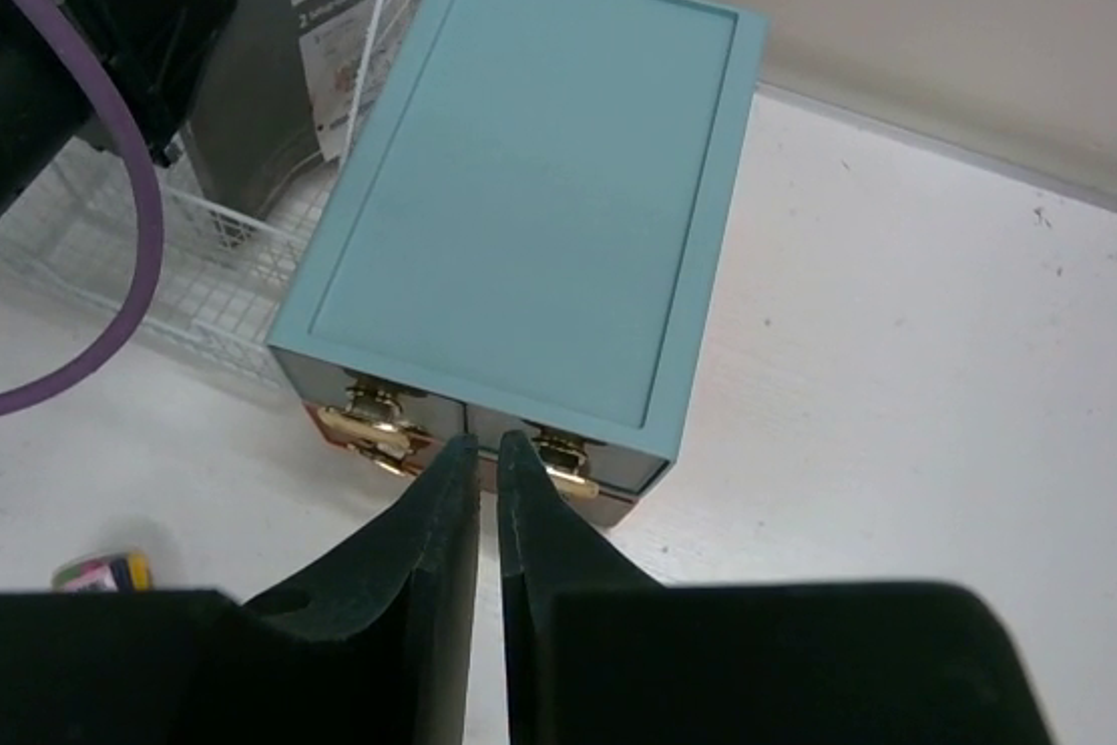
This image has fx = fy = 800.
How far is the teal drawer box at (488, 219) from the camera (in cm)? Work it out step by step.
Real span ≈ 16.0 cm
Endpoints: (339, 182), (713, 276)
Apparent span = sqrt((713 - 339)^2 + (276 - 182)^2) = 386 px
Depth = focal length * real span / apparent span = 800 * 16.0 / 386 = 33.2 cm
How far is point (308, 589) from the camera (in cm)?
7.7
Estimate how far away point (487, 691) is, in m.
0.05
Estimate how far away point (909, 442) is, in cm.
45.7
